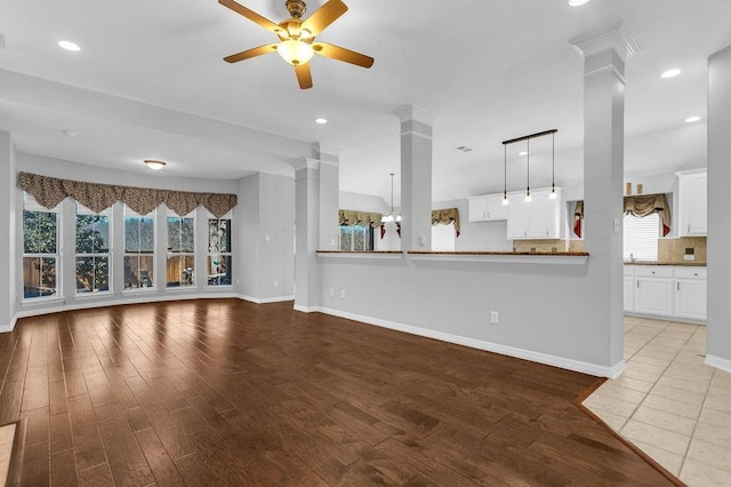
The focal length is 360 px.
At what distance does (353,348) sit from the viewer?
13.1 feet

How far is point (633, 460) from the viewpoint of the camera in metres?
1.88

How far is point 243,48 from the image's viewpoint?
323 centimetres

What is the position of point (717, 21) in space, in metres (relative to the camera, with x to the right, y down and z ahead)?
(2.76, -1.74, 2.83)

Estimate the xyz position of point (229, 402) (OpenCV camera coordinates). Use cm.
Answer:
(-97, 114, 258)

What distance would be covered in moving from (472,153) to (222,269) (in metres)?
5.92

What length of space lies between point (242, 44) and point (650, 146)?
6089 mm

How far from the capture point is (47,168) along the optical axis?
6.18 metres

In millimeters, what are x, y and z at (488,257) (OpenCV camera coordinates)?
(1305, 152, 3838)

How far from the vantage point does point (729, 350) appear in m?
3.21

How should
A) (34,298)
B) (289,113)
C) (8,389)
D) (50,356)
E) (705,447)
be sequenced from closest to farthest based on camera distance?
1. (705,447)
2. (8,389)
3. (50,356)
4. (289,113)
5. (34,298)

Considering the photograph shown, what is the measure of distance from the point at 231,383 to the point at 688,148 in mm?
6987

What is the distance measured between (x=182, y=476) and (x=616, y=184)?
3.66 meters

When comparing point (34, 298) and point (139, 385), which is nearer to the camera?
point (139, 385)

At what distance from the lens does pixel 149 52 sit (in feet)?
10.6

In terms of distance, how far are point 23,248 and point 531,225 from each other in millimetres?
9039

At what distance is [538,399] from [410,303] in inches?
85.5

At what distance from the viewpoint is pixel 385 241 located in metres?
11.0

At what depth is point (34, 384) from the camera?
2.93 metres

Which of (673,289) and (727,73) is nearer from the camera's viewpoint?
(727,73)

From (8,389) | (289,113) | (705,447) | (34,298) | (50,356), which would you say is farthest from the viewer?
(34,298)

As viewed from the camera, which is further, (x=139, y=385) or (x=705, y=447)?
(x=139, y=385)

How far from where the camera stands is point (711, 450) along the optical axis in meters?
1.96
